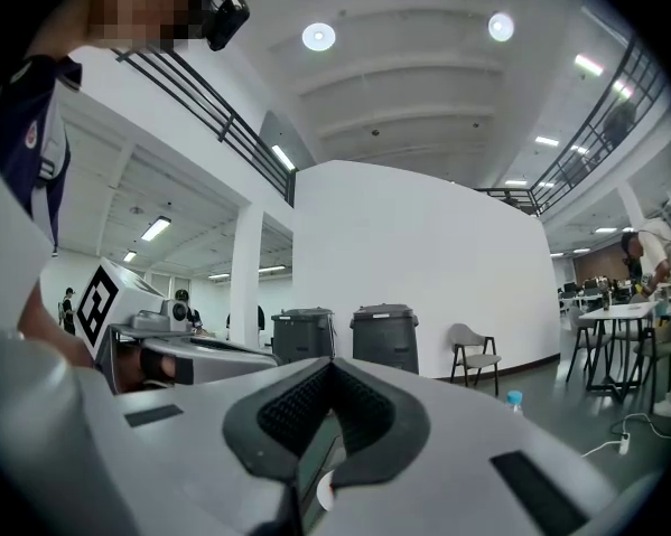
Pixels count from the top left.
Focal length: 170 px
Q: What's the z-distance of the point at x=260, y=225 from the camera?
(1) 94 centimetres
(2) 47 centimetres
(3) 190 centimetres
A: 3
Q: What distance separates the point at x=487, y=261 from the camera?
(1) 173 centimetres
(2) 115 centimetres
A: 1
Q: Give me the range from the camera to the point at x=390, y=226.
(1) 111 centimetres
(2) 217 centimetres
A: 2
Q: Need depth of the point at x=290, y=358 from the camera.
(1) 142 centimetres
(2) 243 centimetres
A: 1
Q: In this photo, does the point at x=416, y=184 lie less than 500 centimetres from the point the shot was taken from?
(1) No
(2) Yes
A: 2
